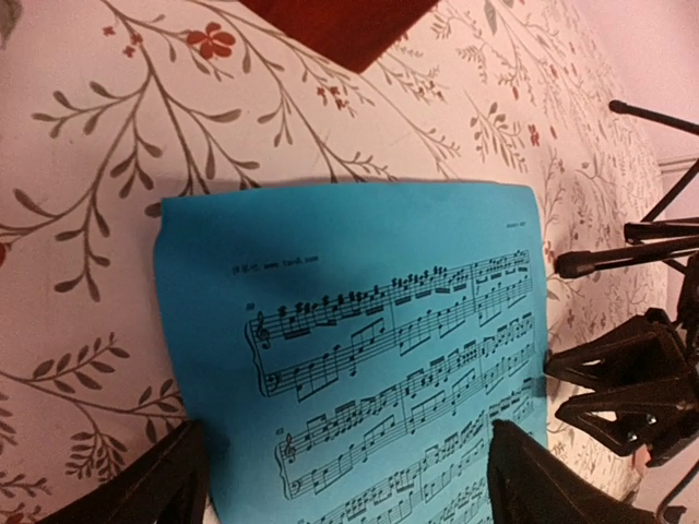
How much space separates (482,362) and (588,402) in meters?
0.08

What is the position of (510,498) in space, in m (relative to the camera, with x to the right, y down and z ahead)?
(0.043, 0.063, 0.077)

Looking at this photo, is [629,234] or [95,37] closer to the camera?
[95,37]

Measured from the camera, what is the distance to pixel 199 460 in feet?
0.29

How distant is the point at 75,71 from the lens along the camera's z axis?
7.9 centimetres

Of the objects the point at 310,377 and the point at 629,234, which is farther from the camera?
the point at 629,234

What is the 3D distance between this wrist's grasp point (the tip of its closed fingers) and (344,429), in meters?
0.03

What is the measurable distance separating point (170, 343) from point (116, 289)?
0.069ft

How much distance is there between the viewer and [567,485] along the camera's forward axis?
57mm

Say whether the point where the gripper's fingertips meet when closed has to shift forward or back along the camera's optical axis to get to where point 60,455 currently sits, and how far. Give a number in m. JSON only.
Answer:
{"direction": "back", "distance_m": 0.022}

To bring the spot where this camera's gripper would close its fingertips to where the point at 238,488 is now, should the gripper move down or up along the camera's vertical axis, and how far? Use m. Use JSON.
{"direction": "down", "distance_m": 0.021}

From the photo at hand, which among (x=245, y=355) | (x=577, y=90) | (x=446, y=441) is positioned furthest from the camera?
(x=577, y=90)

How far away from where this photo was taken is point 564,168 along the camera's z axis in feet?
0.82

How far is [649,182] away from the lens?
52.2 centimetres

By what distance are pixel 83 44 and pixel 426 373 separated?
0.17m

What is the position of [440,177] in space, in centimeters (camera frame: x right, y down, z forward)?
(4.2, -3.6, 16.1)

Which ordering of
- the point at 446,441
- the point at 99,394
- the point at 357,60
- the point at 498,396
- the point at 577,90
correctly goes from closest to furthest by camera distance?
the point at 99,394
the point at 357,60
the point at 446,441
the point at 498,396
the point at 577,90

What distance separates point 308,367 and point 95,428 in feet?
0.23

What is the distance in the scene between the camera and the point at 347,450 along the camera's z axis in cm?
12.3

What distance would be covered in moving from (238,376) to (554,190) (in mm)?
237

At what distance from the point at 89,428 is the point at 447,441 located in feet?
0.48

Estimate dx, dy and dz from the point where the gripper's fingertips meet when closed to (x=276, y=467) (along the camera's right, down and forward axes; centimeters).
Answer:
(-2.3, 1.7, 1.3)

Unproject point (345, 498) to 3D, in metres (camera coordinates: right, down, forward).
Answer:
(0.000, 0.092, 0.121)

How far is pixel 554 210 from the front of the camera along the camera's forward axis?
231mm

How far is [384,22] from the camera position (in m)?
0.11

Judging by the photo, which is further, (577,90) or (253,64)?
(577,90)

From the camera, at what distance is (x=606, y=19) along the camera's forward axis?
1.291 feet
